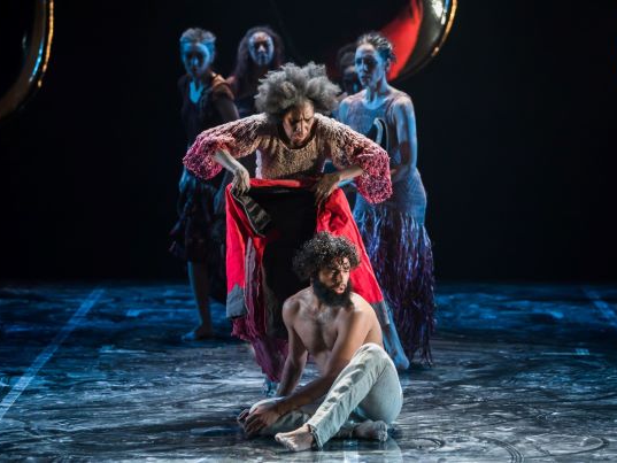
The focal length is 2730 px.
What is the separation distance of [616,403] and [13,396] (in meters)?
2.61

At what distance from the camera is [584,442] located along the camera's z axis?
1006cm

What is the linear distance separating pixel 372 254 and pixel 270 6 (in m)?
6.63

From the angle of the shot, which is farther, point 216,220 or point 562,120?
point 562,120

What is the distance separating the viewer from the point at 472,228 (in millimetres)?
20622

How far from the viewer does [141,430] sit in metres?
10.5

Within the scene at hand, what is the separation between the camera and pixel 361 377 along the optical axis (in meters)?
9.68

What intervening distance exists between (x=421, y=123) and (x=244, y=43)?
4.68 m

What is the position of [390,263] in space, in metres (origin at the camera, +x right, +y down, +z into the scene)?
(0.41, 0.16, 13.56)

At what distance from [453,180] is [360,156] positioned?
9077 millimetres

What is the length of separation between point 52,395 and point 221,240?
3392mm

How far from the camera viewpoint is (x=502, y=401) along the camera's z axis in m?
11.7

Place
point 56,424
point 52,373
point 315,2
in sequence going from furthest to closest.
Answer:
point 315,2, point 52,373, point 56,424

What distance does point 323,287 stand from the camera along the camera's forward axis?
10.2m

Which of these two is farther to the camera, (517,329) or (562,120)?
(562,120)

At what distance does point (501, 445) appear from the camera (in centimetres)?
998

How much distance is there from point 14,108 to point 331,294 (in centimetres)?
838

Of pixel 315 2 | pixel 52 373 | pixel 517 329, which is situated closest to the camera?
pixel 52 373

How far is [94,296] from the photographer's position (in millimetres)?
18961

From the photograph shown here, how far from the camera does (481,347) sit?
48.5 ft

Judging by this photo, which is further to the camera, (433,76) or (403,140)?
(433,76)

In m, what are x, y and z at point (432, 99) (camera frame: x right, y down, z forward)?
(0.92, -0.98, 20.20)

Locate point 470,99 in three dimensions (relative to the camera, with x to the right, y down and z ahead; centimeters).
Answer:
(120, -98, 2020)
